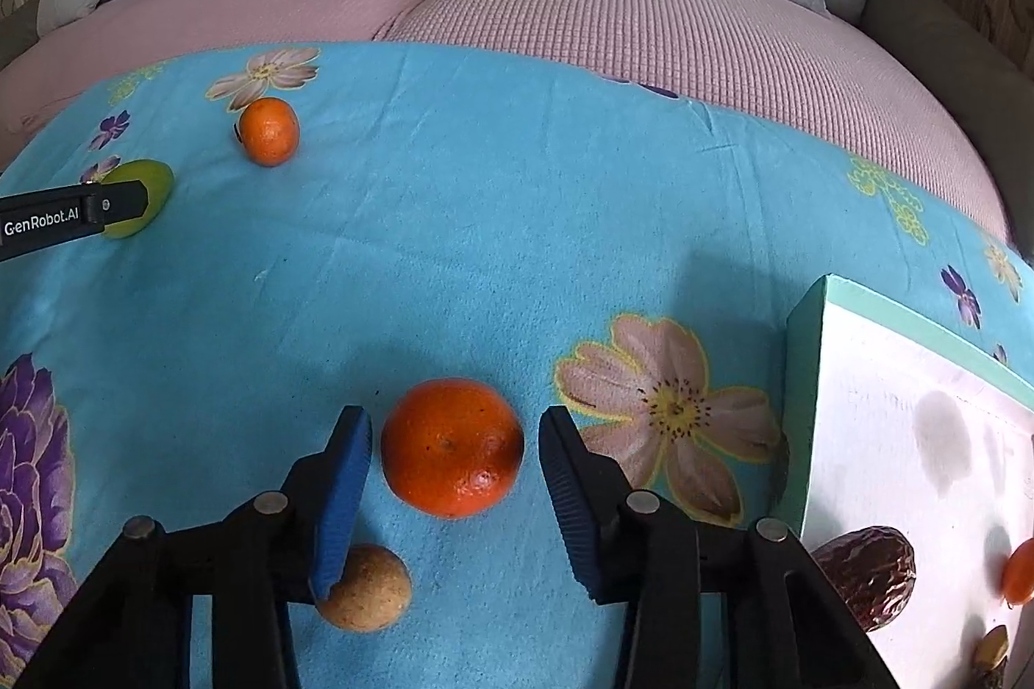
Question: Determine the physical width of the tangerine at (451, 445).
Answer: 3.7 cm

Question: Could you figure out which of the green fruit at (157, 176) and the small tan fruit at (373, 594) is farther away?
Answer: the green fruit

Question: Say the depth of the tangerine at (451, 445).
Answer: 10.7 cm

